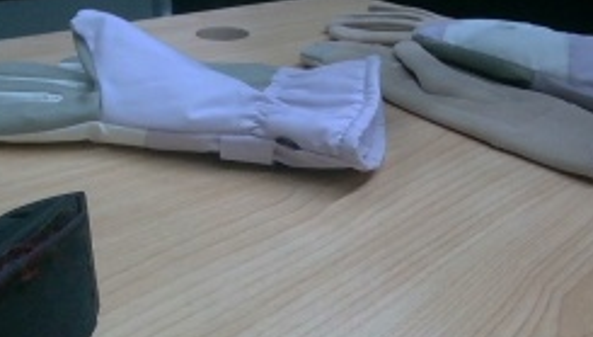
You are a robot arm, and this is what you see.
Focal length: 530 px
Q1. Compute the norm of the vector from the point at (344, 76) to the point at (332, 69). Give it in millimetres.
A1. 12 mm

Q2. camera to the point at (146, 151) distance pls
Give it in millimetres.
A2. 287 mm

Q3. How far does the camera sit from the point at (327, 246) (millimetres)?
A3. 219 mm

Q4. The point at (151, 49) — depth (millimetres)?
A4. 290 mm

Q5. how far the point at (151, 49) from the point at (231, 110)
Give it in millimetres.
A5. 65 mm

Q6. how far away is the point at (565, 255) from the point at (327, 246)
Give it in millimetres.
A6. 101 mm

